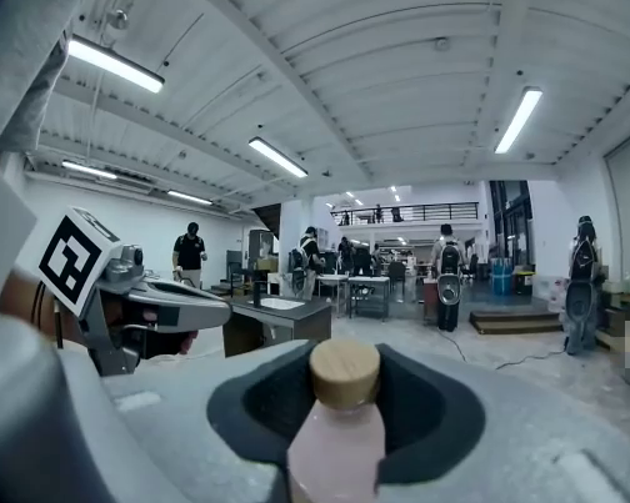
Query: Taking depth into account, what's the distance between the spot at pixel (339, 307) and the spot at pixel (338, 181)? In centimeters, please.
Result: About 287.6 cm.
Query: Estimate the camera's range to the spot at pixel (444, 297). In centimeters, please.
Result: About 238.5 cm.
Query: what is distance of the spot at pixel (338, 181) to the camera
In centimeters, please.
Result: About 418.8 cm.
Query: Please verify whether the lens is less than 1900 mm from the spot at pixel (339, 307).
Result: No.
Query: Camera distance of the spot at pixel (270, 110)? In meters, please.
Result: About 2.115 m.
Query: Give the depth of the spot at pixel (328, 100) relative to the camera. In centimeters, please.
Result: About 188.6 cm.
